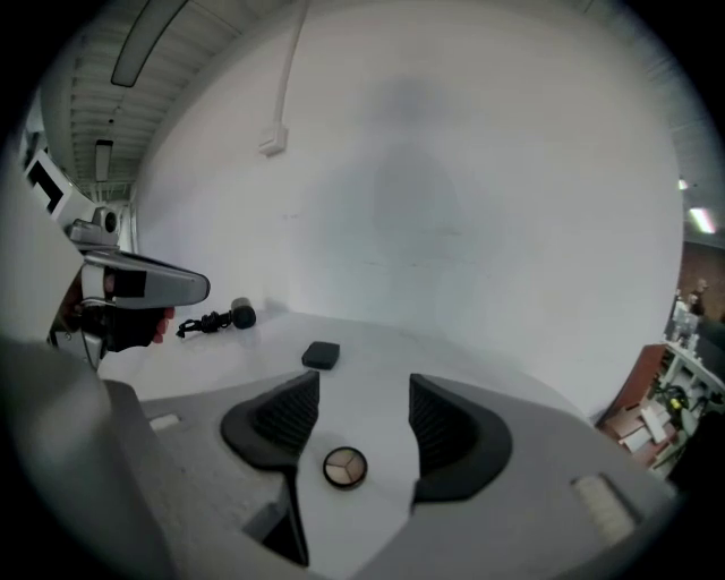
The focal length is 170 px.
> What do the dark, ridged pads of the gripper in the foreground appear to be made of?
They appear to be made of black rubber or a similar flexible plastic.
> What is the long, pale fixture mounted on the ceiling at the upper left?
It appears to be a ceiling light fixture.
> Is the surface at (263,215) nearer than 260 millimetres to the camera or not?
No
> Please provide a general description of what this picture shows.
A wide-angle view from a gripper shows a white surface against a plain white wall, with a round palette divided into three sections, a small dark block, and a black item with a cord, while another gripper device is visible at the left.
> Depth reading at the surface at (465,286)? No need to be exact. Say it as you would aloud.
Three hundred ninety-eight millimetres
> Which sits closer to the camera, the spot at (320,356) or the surface at (266,271), in this frame?
The spot at (320,356)
> From where the camera sits, does the surface at (282,180) lie nearer than the surface at (497,280)?
No
